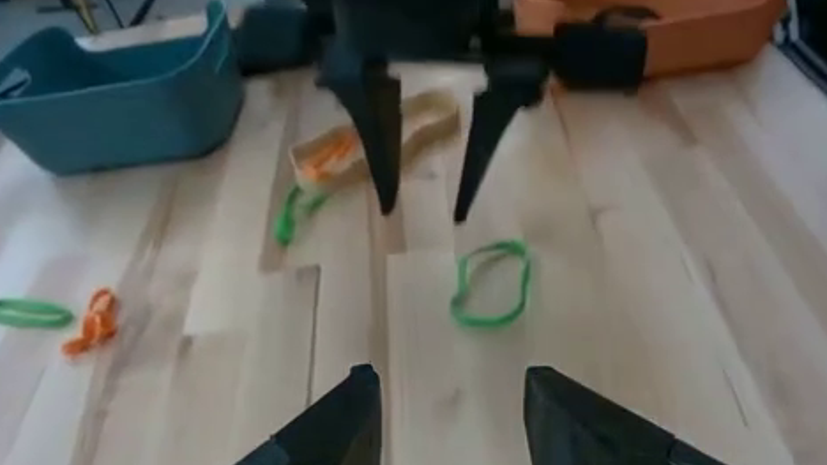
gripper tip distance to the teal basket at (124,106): 16.7 inches.
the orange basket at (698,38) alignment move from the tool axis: Right by 8.1 inches / up by 3.4 inches.
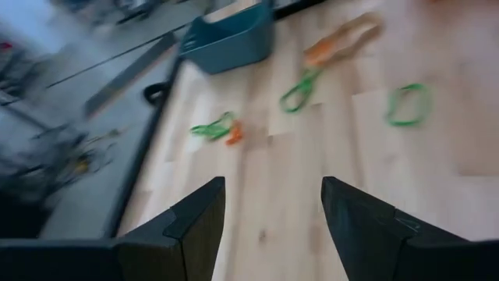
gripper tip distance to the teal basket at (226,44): 16.8 inches.
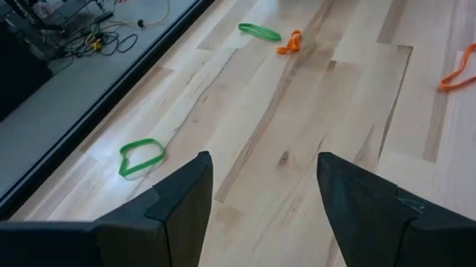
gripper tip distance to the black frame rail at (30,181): 14.4 inches.
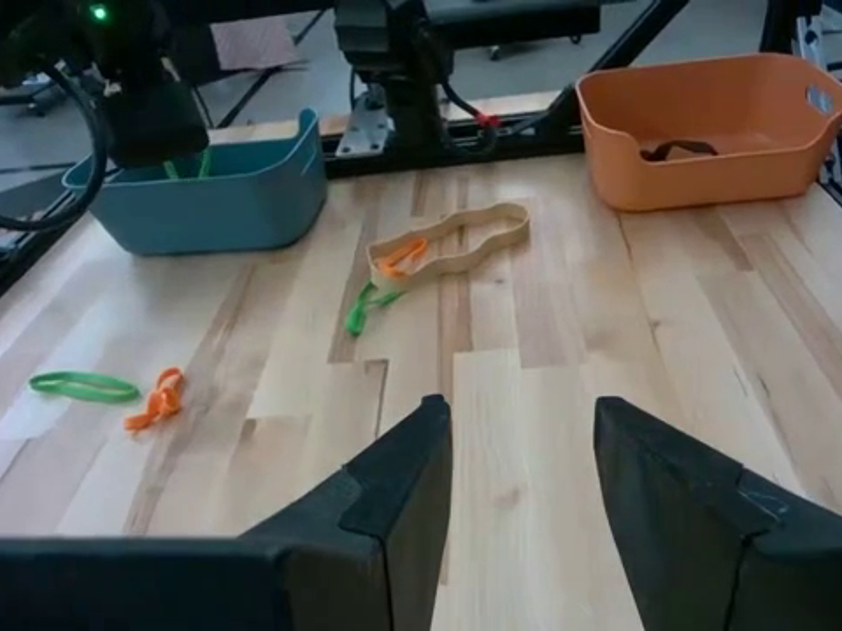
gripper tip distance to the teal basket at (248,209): 16.5 inches.
